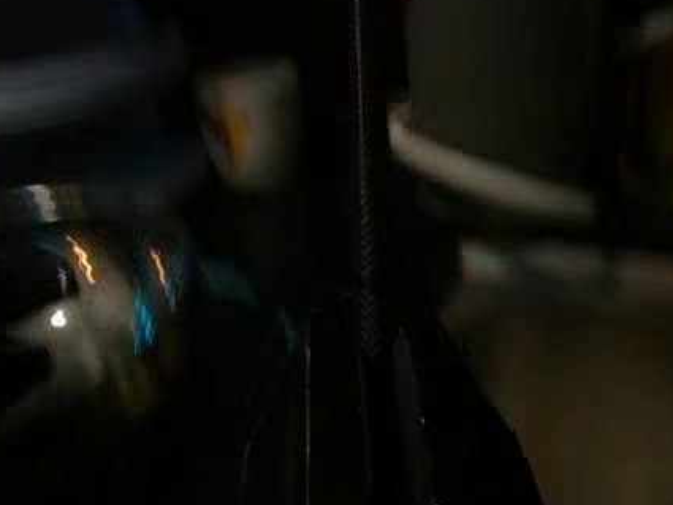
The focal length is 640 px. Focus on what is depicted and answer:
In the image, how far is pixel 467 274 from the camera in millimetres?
405

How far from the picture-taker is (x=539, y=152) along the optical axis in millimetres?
390

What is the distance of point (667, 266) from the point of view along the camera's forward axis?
1.229 ft

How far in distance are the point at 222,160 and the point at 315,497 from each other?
0.454 meters

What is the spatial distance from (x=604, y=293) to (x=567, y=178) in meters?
0.076

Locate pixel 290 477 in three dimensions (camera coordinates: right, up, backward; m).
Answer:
(-0.005, -0.024, -0.070)

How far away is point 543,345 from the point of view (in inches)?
15.19

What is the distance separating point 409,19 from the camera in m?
0.389

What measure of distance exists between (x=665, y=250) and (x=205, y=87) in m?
0.341

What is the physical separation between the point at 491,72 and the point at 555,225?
108mm

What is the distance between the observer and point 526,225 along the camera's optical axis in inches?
16.01

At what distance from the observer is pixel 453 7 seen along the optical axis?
36.0 centimetres

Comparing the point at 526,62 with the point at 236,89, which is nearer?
the point at 526,62

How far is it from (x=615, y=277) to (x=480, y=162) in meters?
0.105

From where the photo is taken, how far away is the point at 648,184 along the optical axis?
423mm

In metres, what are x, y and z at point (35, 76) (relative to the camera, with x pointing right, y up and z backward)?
(-0.197, 0.115, -0.401)

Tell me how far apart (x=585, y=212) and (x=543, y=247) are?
41 millimetres

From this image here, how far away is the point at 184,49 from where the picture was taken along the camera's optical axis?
18.98 inches

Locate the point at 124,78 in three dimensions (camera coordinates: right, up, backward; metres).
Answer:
(-0.147, 0.121, -0.429)

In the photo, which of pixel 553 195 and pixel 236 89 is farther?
pixel 236 89
